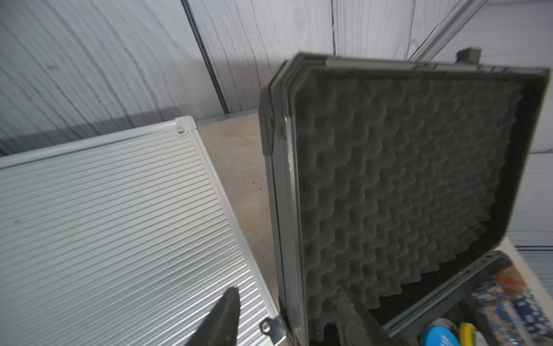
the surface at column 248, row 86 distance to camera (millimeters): 285
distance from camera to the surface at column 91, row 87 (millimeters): 197
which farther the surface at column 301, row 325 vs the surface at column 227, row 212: surface at column 227, row 212
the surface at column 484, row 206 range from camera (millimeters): 213
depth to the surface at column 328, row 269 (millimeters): 144
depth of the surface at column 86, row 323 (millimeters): 119
